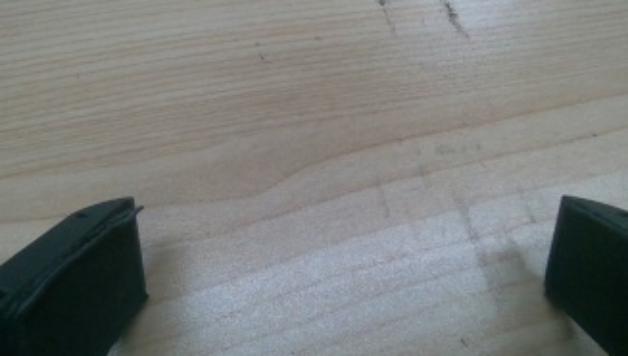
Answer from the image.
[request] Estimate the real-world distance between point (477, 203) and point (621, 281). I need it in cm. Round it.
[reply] 4
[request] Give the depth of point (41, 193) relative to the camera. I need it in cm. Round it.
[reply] 11
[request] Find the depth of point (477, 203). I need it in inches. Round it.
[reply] 4
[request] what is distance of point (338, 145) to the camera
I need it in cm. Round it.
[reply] 11
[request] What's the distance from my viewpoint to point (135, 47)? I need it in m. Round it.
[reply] 0.13
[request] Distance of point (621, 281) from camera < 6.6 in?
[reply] Yes
